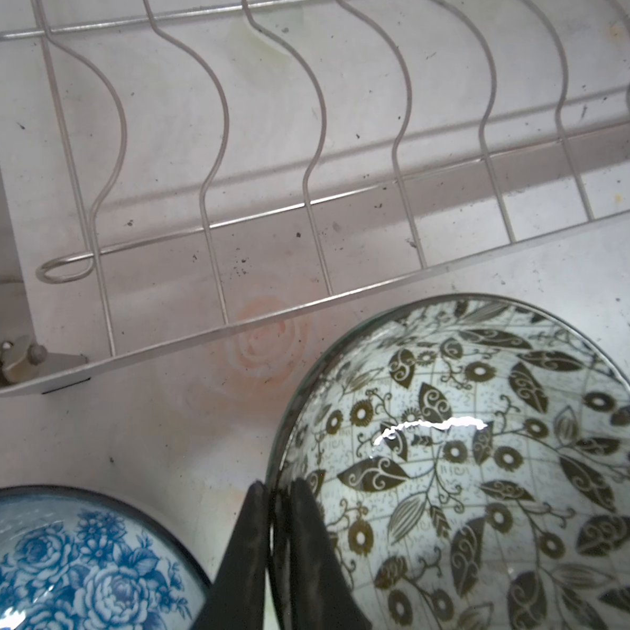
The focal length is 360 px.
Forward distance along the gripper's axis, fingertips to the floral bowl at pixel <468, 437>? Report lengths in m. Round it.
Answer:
0.04 meters
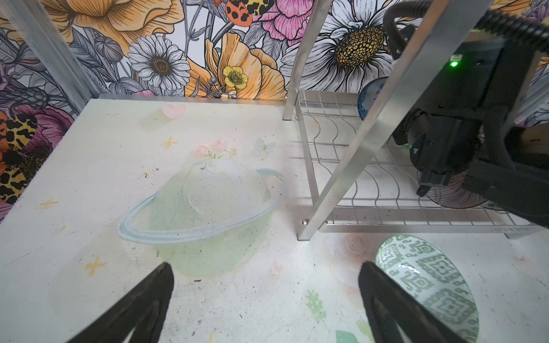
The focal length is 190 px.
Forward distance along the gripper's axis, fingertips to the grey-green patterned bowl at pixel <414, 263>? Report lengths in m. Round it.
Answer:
0.13 meters
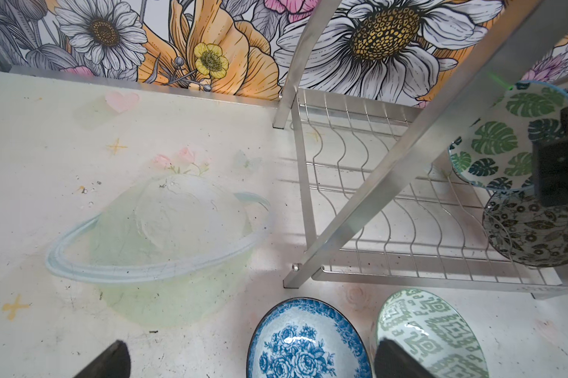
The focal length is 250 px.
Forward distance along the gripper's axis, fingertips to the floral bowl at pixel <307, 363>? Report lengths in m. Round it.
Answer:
0.11 meters
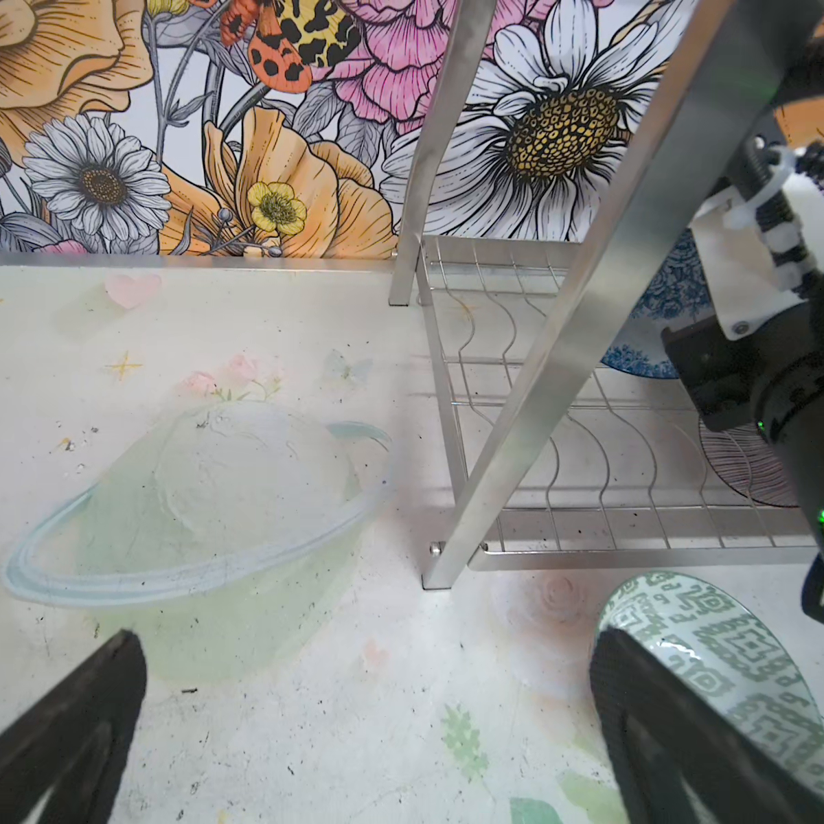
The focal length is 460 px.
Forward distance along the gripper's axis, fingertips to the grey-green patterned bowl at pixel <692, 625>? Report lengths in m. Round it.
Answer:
0.14 meters
